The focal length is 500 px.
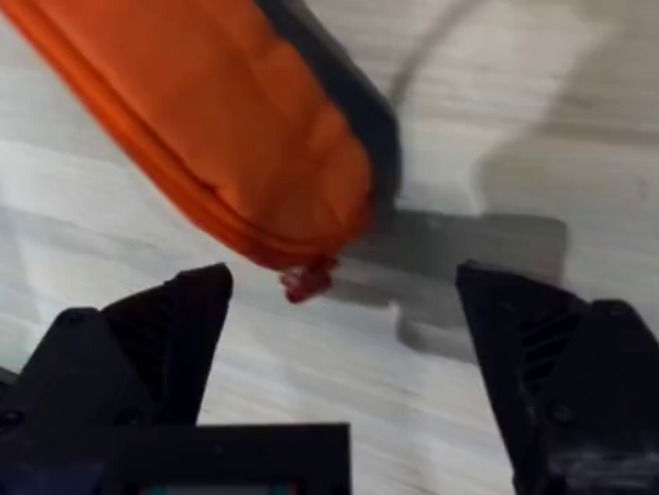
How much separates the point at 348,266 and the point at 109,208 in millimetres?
153

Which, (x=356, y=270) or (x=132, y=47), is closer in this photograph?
(x=132, y=47)

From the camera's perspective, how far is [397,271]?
0.780 feet

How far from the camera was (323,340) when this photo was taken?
0.271 metres

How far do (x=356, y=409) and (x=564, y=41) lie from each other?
0.205 m

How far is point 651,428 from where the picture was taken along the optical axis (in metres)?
0.103

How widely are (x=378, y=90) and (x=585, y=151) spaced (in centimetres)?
8.5

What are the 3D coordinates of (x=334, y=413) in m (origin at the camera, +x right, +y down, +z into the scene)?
(0.003, 0.094, 0.287)

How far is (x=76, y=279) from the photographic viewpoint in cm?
33.8

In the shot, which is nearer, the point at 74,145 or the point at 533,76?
the point at 533,76

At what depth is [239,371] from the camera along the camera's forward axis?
0.306 metres

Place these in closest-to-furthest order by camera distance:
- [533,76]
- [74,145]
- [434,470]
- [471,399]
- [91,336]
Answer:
[91,336] → [533,76] → [471,399] → [434,470] → [74,145]

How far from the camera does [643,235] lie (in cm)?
18.9

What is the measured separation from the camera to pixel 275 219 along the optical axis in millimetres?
165

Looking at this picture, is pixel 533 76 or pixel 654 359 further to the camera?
pixel 533 76

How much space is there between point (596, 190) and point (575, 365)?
0.095m

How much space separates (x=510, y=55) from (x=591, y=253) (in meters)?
0.084

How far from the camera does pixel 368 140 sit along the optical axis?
0.220 meters

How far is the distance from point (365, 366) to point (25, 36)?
203 millimetres

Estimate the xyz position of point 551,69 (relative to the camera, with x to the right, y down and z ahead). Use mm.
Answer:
(81, -65, 181)

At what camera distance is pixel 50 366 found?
12.7cm

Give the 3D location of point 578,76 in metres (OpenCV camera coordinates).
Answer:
(0.090, -0.062, 0.178)

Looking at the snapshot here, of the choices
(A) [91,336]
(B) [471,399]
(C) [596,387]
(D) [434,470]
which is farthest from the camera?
(D) [434,470]
